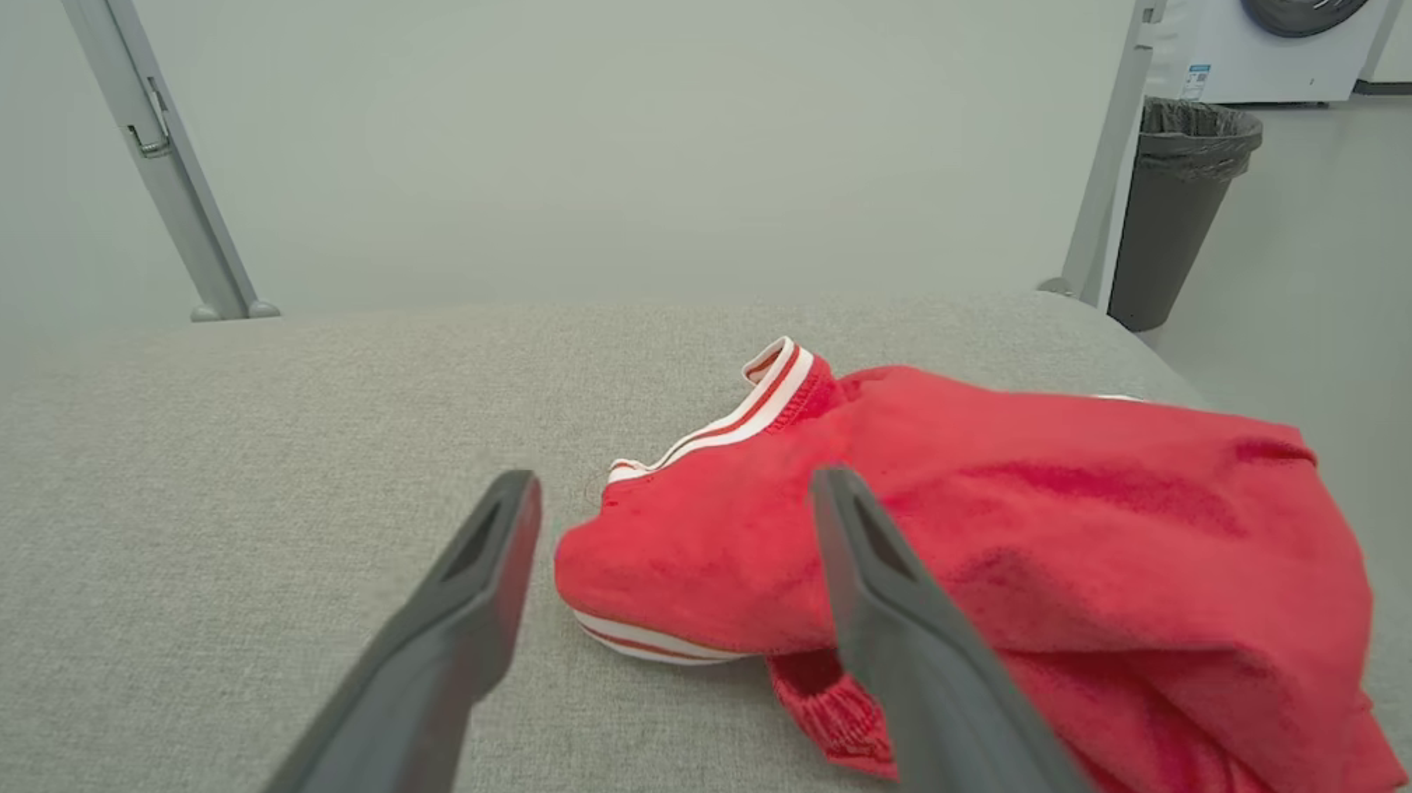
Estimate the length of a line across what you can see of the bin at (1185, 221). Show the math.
Actual span ≈ 27.9 cm
Opposite edges: (1169, 315), (1206, 106)
Apparent span = √((1206 - 1169)² + (315 - 106)²) = 212 px
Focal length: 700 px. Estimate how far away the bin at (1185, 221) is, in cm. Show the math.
Depth = focal length × actual span / apparent span = 700 × 27.9 / 212 = 92.1 cm
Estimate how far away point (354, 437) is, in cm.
33.7
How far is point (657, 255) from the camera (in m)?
0.72
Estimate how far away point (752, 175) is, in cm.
66.6
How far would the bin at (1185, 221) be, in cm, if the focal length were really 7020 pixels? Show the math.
Depth = focal length × actual span / apparent span = 7020 × 27.9 / 212 = 923.9 cm
